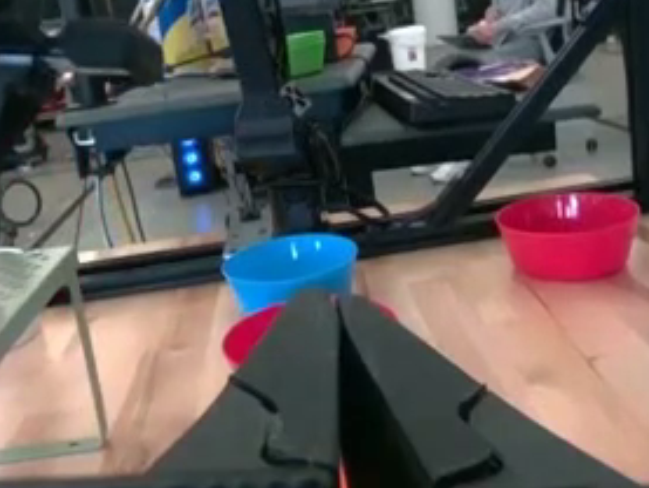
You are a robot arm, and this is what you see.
Operator: How far away does pixel (629, 104) sit from the point where this was shot? No need to be exact.
Robot: The distance between the lens and pixel (629, 104) is 84 centimeters.
Operator: As seen in the photo, which lies farther from the camera: pixel (563, 280) or pixel (383, 346)?
Robot: From the camera's viewpoint, the farther of pixel (563, 280) and pixel (383, 346) is pixel (563, 280).
Operator: Does pixel (5, 395) appear deeper in the image than pixel (76, 36)?
Robot: yes
Operator: Order pixel (33, 78) and pixel (176, 425) by distance to the camera: which is closest?
Robot: In the depth comparison of pixel (33, 78) and pixel (176, 425), the closer one is pixel (33, 78).
Operator: Estimate the distance that separates pixel (563, 280) and pixel (5, 395). No need to be exact.
Robot: Taking depth into account, pixel (563, 280) and pixel (5, 395) are 53 centimeters apart.
